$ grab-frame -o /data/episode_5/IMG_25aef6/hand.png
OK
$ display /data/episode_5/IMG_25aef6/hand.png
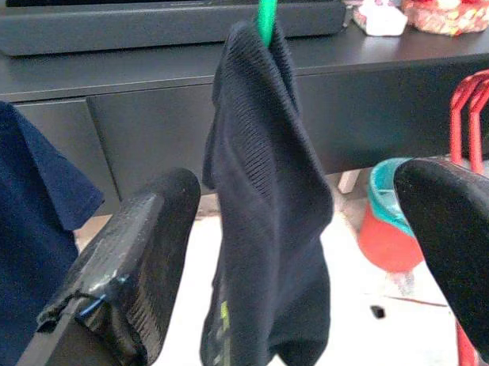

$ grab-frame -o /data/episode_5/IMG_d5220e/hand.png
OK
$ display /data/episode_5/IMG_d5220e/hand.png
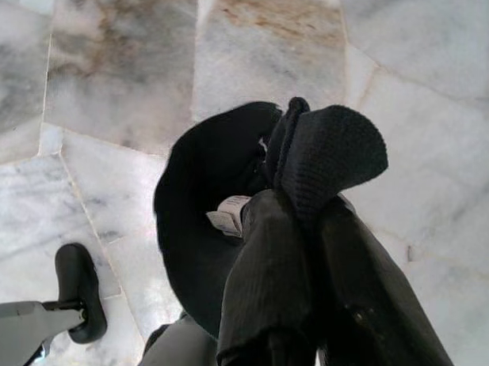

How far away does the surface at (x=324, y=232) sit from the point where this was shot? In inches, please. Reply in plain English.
From where the picture was taken, the surface at (x=324, y=232) is about 2.5 inches away.
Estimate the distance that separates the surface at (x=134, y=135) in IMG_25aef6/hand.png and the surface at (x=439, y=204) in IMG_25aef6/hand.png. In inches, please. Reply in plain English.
The vector from the surface at (x=134, y=135) in IMG_25aef6/hand.png to the surface at (x=439, y=204) in IMG_25aef6/hand.png has a length of 23.5 inches.
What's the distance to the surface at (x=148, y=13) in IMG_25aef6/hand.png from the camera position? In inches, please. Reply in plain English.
The range from the camera to the surface at (x=148, y=13) in IMG_25aef6/hand.png is 24.3 inches.
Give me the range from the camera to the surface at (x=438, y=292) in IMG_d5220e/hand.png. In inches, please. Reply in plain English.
Relative to the camera, the surface at (x=438, y=292) in IMG_d5220e/hand.png sits at a depth of 24.8 inches.
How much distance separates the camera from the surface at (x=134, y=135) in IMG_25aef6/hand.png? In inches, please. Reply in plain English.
The z-distance from the camera to the surface at (x=134, y=135) in IMG_25aef6/hand.png is 24.0 inches.
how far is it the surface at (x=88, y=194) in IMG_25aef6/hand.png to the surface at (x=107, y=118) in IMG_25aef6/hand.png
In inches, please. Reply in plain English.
Going straight from the surface at (x=88, y=194) in IMG_25aef6/hand.png to the surface at (x=107, y=118) in IMG_25aef6/hand.png covers 10.2 inches.
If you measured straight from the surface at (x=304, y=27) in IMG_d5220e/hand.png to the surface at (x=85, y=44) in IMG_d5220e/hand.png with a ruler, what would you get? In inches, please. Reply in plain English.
As the crow flies, the surface at (x=304, y=27) in IMG_d5220e/hand.png to the surface at (x=85, y=44) in IMG_d5220e/hand.png is 18.0 inches.
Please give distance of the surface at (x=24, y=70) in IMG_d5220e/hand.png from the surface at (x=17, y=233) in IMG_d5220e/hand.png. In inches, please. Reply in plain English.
The surface at (x=17, y=233) in IMG_d5220e/hand.png lies at a distance from the surface at (x=24, y=70) in IMG_d5220e/hand.png of about 13.2 inches.
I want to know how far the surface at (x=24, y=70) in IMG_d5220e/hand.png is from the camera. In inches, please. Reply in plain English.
The distance from the camera to the surface at (x=24, y=70) in IMG_d5220e/hand.png is 25.8 inches.
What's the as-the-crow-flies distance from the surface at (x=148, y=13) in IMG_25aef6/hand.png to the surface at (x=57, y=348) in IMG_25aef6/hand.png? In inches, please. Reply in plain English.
Taking depth into account, the surface at (x=148, y=13) in IMG_25aef6/hand.png and the surface at (x=57, y=348) in IMG_25aef6/hand.png are 27.0 inches apart.
